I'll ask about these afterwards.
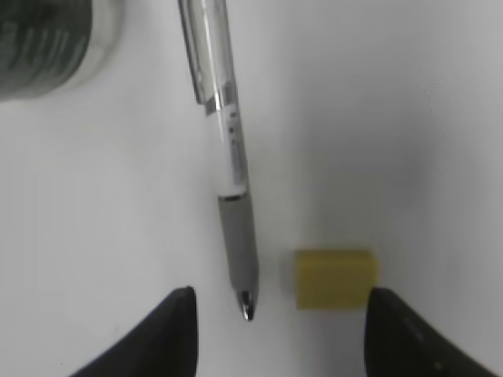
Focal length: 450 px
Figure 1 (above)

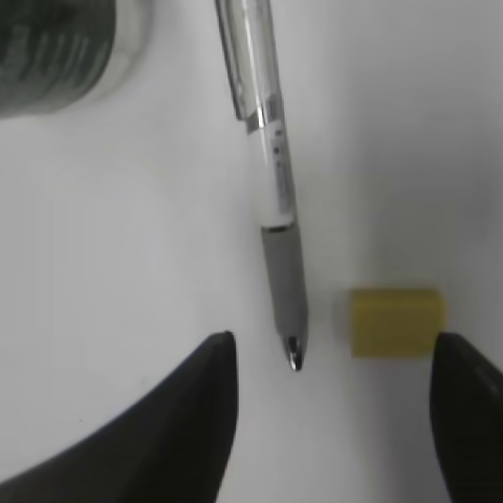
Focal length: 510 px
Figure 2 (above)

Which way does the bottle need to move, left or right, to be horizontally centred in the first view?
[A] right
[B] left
A
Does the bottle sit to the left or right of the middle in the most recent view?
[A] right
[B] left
B
